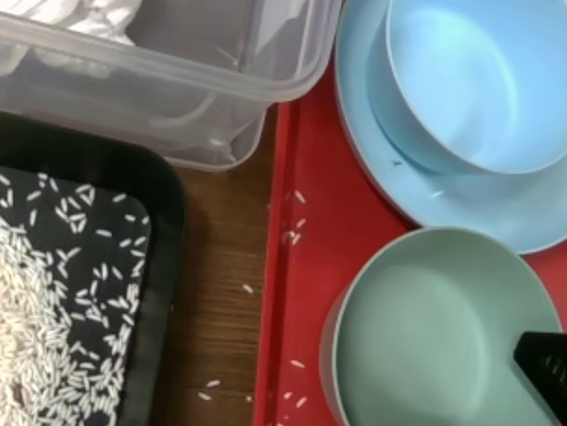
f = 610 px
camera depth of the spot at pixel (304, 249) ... 30 cm.
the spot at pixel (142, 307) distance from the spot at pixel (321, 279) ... 9 cm.
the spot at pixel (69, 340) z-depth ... 26 cm.
